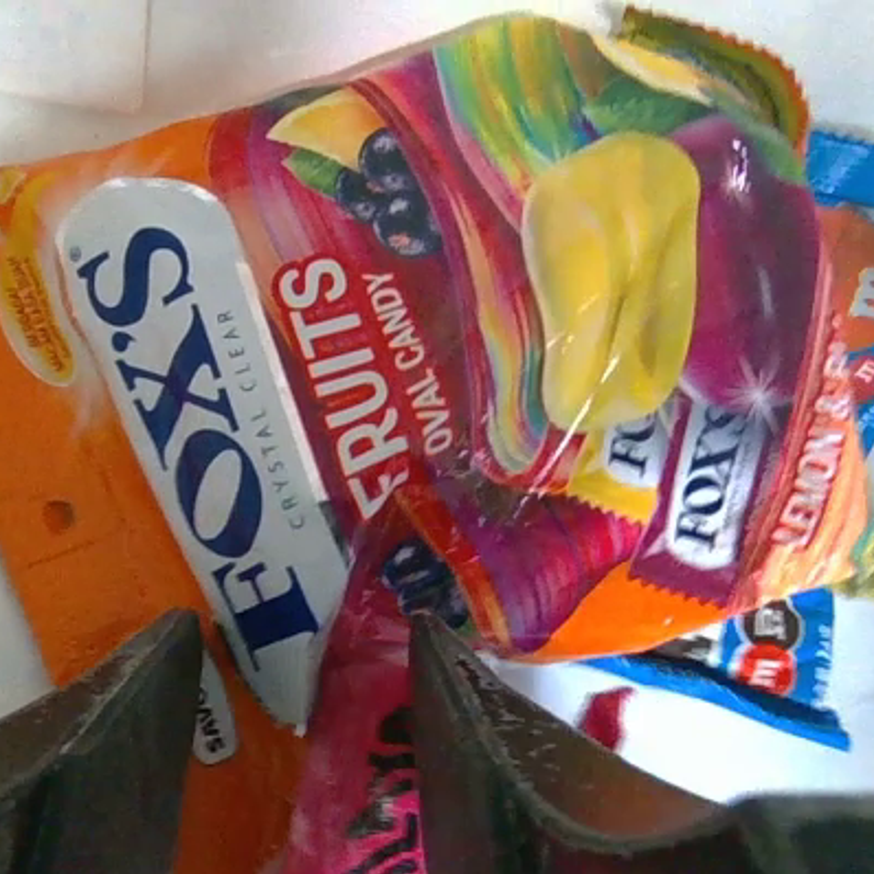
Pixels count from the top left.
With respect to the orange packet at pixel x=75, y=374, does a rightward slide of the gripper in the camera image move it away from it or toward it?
away from it
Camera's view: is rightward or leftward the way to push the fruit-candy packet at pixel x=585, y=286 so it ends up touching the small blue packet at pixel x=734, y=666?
rightward
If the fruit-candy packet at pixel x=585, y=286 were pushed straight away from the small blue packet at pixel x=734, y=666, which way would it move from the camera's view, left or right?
left
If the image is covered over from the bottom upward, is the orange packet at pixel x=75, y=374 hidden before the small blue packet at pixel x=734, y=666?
no
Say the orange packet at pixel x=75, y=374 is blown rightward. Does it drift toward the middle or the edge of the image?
the middle
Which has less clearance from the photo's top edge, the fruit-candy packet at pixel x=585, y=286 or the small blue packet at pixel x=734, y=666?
the fruit-candy packet
